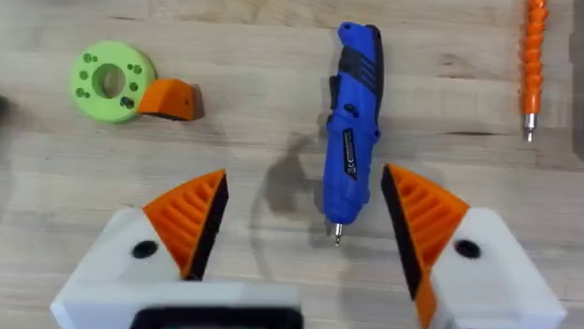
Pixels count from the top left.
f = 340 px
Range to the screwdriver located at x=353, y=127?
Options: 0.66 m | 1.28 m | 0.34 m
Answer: 0.34 m
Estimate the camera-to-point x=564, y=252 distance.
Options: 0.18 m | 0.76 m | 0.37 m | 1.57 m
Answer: 0.37 m
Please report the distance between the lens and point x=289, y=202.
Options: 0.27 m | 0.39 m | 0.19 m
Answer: 0.39 m
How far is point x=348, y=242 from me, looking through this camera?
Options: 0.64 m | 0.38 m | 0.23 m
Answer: 0.38 m
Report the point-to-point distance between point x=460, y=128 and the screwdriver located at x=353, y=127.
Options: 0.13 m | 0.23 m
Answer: 0.13 m
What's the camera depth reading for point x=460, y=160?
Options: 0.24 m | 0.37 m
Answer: 0.37 m
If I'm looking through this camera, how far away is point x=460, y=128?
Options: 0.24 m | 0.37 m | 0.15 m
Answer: 0.37 m
